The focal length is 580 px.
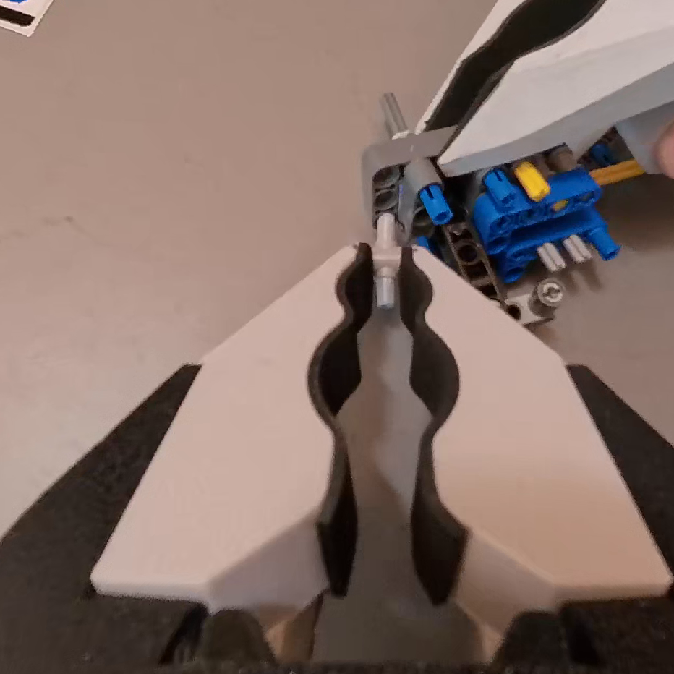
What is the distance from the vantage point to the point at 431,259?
125 mm

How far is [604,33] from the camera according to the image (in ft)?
0.367

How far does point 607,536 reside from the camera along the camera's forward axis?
68mm

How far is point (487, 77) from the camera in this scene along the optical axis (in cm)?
13.3

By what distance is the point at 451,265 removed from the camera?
148mm

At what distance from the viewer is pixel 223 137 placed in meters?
0.172

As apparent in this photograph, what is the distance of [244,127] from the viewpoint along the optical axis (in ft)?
0.569

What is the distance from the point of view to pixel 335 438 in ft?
0.274

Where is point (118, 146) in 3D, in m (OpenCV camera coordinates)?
(-0.060, -0.054, 0.168)

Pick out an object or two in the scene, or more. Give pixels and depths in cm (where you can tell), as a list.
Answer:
- table (220, 109): 17.4 cm
- small grey pin (386, 259)
- blue-and-grey assembly (513, 215): 13.5 cm

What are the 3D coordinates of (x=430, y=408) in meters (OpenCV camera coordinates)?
(0.018, 0.013, 0.108)
